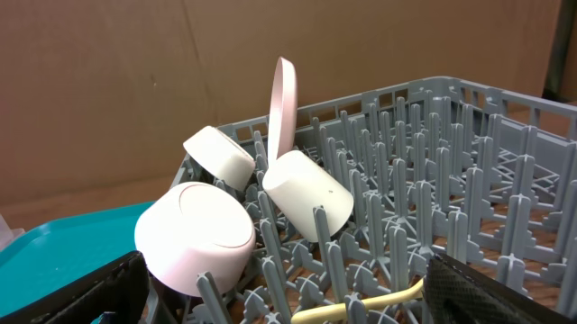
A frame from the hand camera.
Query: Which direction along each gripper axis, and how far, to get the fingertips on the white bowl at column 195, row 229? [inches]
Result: left: 3.1 inches, down: 3.4 inches, forward: 5.2 inches
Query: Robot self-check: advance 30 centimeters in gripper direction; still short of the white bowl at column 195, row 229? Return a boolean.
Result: false
